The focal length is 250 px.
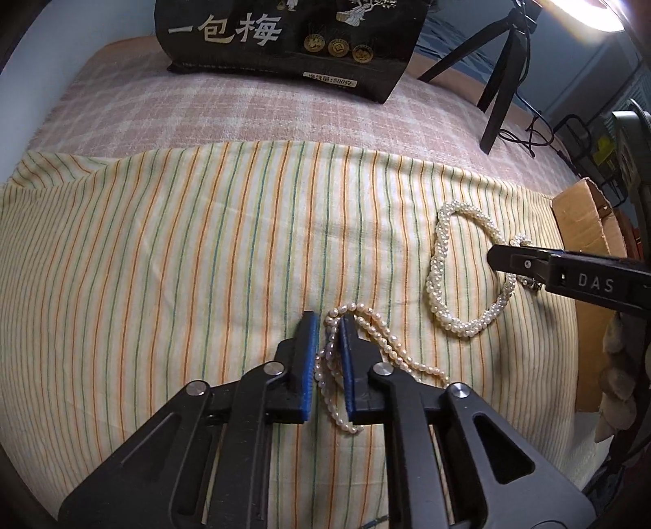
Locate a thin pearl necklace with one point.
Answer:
(383, 338)

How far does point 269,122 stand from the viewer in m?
0.156

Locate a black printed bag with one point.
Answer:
(285, 41)

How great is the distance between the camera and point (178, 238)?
0.375 feet

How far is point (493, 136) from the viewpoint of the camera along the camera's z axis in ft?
0.687

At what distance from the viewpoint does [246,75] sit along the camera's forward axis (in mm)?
174

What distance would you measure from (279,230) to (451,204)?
0.394 ft

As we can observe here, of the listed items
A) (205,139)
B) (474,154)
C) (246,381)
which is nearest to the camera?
(246,381)

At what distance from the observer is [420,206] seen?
0.155 m

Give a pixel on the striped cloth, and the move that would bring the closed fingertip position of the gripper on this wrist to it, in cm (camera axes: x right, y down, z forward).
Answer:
(163, 265), offset (-8.2, -3.1, -2.3)

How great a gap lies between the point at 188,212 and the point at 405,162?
0.474 feet

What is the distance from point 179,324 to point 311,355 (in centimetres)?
6.6

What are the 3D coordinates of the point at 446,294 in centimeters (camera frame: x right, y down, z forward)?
(7.2, 2.3, 13.7)

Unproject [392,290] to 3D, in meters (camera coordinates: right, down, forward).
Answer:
(0.035, 0.018, 0.130)

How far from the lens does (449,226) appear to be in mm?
155

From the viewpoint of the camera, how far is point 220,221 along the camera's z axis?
0.402 ft

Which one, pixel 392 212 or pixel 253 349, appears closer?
pixel 253 349

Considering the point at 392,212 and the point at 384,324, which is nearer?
the point at 384,324

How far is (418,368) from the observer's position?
0.118 meters

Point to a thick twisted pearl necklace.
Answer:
[438, 265]

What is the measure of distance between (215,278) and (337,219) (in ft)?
0.233
